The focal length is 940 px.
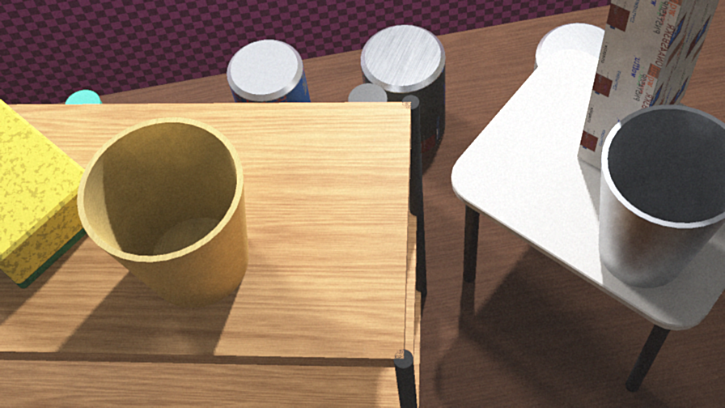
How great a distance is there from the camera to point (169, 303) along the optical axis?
0.53 meters

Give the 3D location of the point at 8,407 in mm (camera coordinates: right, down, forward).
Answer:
(-242, 139, 646)

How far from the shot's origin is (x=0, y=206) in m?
0.52

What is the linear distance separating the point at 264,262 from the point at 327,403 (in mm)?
142

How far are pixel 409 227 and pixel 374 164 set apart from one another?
5.50 inches

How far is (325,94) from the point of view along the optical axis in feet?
3.09

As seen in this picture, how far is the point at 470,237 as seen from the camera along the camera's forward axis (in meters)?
0.76

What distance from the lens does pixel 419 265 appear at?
0.77 m

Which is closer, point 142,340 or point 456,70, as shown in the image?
point 142,340

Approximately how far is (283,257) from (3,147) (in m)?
0.17

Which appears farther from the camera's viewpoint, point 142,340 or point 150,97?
point 150,97

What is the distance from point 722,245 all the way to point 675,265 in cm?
7.1

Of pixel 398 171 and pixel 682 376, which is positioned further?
pixel 682 376

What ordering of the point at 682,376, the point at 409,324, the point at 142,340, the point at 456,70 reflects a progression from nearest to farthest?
1. the point at 142,340
2. the point at 409,324
3. the point at 682,376
4. the point at 456,70

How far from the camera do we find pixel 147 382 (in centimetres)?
64.7

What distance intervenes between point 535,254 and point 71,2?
0.72 m

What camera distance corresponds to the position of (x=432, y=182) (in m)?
0.88

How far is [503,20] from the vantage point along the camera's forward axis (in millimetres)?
1388

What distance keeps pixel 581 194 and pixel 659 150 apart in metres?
0.08

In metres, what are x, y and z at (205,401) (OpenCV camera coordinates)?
(-0.106, 0.134, 0.637)

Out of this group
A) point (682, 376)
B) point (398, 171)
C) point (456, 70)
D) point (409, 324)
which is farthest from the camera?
point (456, 70)

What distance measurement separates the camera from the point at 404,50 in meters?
0.82

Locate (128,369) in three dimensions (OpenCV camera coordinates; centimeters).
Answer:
(-16.2, 11.4, 65.3)
